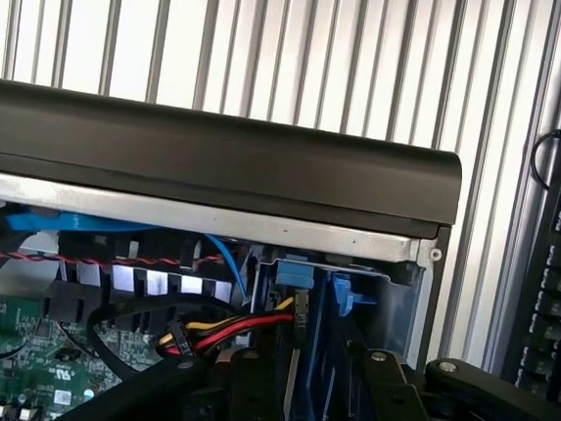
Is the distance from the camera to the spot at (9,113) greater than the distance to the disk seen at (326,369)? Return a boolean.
False
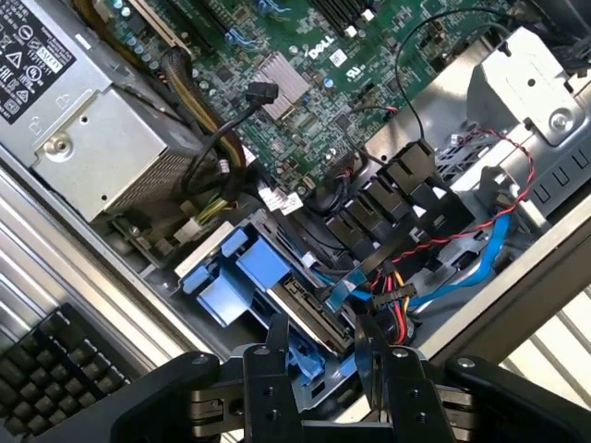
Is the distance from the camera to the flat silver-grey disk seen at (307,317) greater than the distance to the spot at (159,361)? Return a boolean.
False
